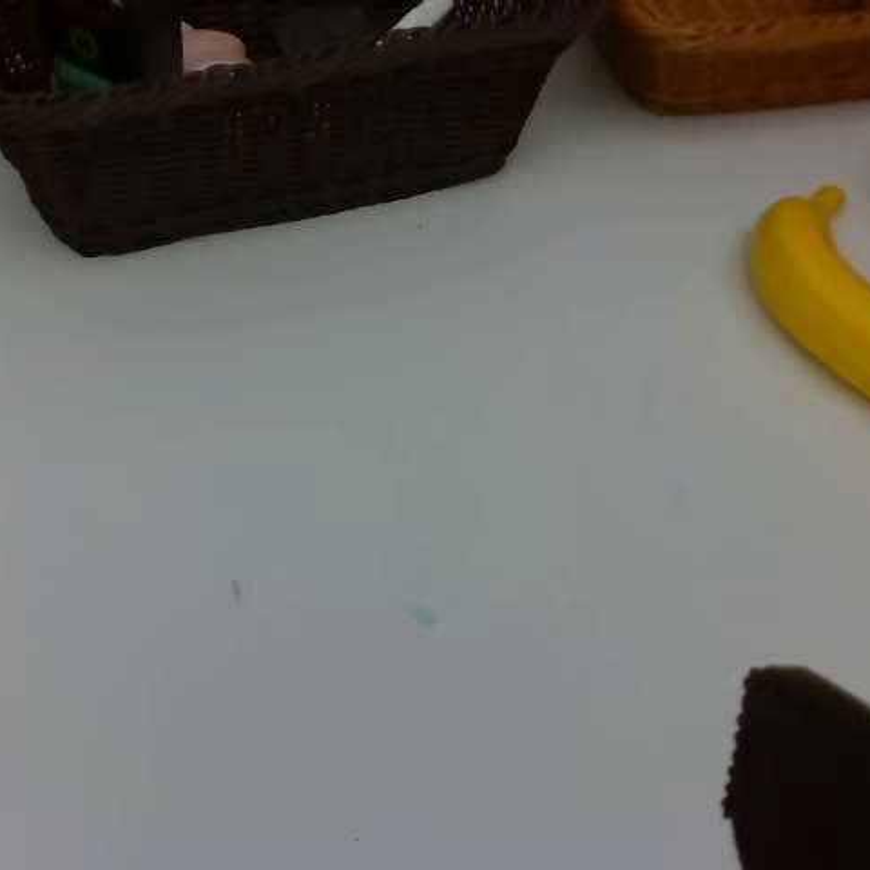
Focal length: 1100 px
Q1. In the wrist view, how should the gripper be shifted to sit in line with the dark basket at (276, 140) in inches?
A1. Just 0.9 inches to the left and 0.4 inches up.

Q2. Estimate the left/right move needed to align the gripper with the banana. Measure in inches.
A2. 7.6 inches to the right, roughly.

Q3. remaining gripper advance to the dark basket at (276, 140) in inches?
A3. I'd say 14.7 inches.

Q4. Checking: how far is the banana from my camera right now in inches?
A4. Depth: 17.1 inches.

